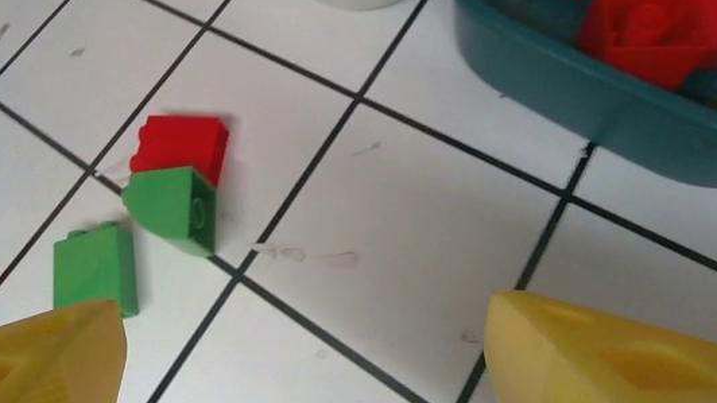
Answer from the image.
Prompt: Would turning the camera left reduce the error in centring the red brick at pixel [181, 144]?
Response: Yes

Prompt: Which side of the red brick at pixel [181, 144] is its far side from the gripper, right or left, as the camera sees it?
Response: Left

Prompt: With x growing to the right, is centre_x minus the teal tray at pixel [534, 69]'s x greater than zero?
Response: No

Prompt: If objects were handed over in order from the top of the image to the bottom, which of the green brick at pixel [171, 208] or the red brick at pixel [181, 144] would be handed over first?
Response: The red brick

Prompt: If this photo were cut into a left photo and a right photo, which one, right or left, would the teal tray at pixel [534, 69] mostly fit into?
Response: Right

